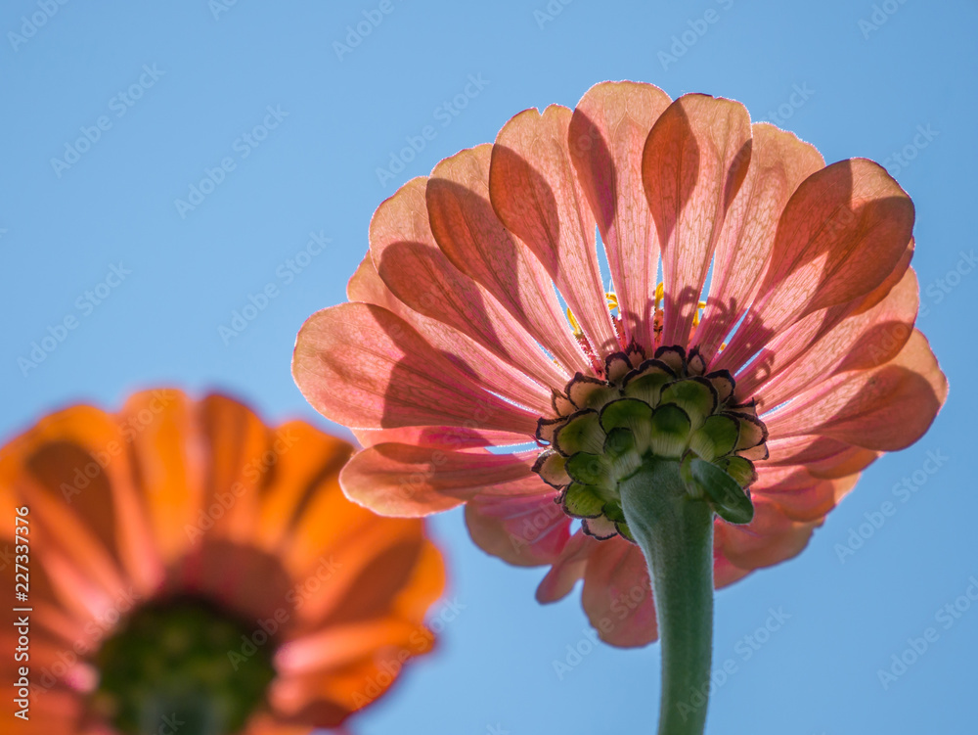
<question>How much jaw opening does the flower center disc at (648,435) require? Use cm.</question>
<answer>2.3 centimetres.</answer>
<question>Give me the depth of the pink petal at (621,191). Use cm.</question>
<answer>13.7 centimetres.</answer>
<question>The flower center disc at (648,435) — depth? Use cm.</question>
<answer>13.5 centimetres.</answer>
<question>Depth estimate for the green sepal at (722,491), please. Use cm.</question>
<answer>12.3 centimetres.</answer>
